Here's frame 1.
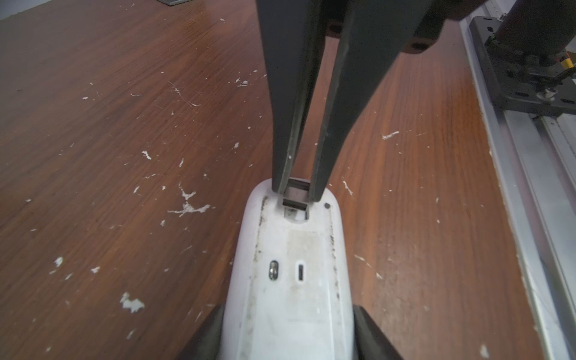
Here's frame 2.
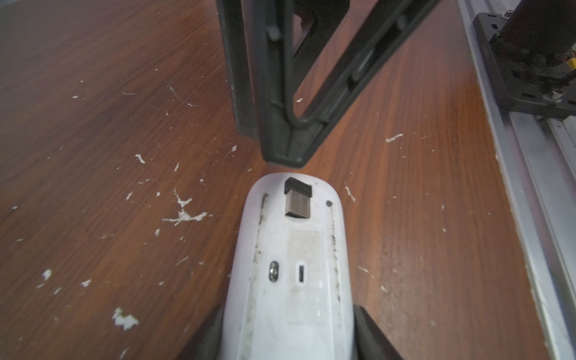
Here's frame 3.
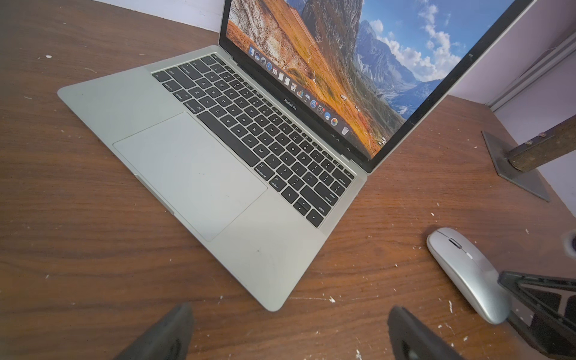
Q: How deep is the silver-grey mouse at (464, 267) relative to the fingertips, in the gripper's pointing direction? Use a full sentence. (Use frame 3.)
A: The remaining forward travel before the fingers are even with the silver-grey mouse at (464, 267) is 13.5cm.
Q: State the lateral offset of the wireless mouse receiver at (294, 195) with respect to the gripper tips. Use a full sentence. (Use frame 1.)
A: The sideways correction needed to align the end effector with the wireless mouse receiver at (294, 195) is 0.4cm to the right.
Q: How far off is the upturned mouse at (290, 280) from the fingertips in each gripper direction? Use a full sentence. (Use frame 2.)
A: The three-part move needed to put the fingertips on the upturned mouse at (290, 280) is 0.1cm to the right, 1.6cm up and 0.1cm forward.
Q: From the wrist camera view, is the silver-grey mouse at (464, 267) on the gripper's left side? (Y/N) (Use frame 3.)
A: N
